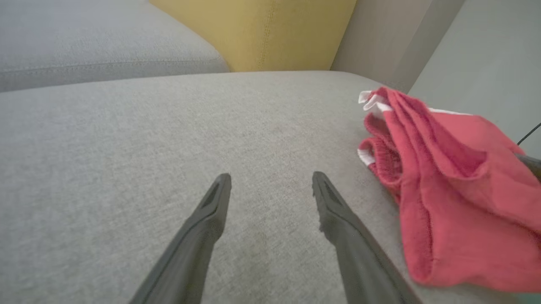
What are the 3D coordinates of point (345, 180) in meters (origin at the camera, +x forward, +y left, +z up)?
(0.170, -0.062, -0.016)

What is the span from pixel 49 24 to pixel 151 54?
177 millimetres

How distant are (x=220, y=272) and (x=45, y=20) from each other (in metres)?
0.557

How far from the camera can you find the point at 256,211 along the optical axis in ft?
0.418

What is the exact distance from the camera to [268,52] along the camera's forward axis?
0.502m

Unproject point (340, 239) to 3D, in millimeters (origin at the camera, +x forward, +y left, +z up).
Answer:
(76, -26, -29)

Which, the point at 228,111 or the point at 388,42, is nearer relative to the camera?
the point at 228,111

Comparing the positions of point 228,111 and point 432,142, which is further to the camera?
point 228,111

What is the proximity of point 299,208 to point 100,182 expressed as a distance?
0.121m

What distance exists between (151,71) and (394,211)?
463 millimetres

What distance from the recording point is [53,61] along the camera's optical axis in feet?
1.013

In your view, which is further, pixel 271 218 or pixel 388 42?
pixel 388 42

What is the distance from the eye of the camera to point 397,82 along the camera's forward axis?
2.017ft

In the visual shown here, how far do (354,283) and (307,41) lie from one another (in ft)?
1.955

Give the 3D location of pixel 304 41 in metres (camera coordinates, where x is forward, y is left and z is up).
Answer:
(0.534, -0.089, 0.313)

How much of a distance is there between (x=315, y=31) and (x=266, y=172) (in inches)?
20.71

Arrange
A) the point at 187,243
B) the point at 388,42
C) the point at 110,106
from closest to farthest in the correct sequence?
the point at 187,243
the point at 110,106
the point at 388,42

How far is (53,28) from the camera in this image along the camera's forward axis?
33.7cm

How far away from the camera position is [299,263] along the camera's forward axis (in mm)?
112

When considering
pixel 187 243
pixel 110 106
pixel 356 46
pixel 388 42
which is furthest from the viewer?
pixel 356 46

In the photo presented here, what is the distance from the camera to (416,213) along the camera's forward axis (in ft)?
0.429

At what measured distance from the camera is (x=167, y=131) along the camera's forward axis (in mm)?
162

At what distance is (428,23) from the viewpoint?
0.508 metres
